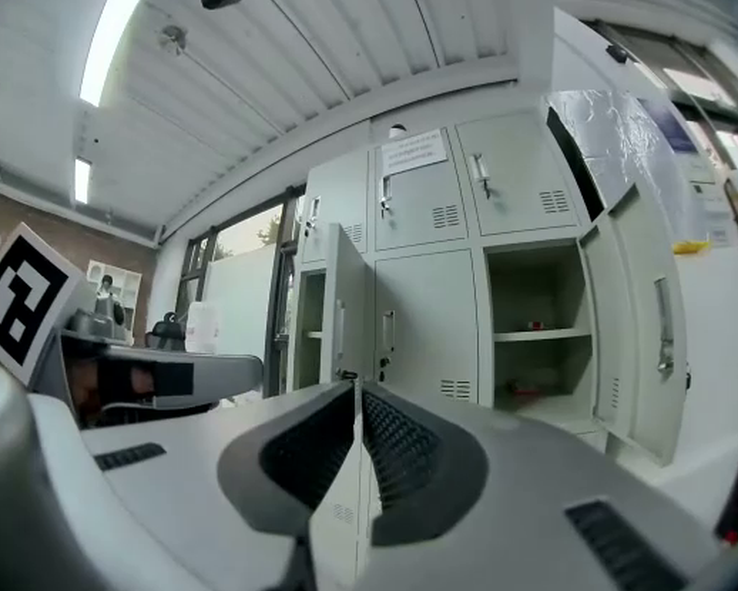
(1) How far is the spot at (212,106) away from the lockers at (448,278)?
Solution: 231.9 cm
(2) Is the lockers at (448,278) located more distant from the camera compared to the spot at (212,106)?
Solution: no
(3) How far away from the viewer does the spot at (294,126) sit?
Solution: 157.4 cm
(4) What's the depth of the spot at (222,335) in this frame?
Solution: 222.4 cm
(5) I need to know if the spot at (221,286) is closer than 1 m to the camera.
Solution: no
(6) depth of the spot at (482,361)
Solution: 46.0 cm
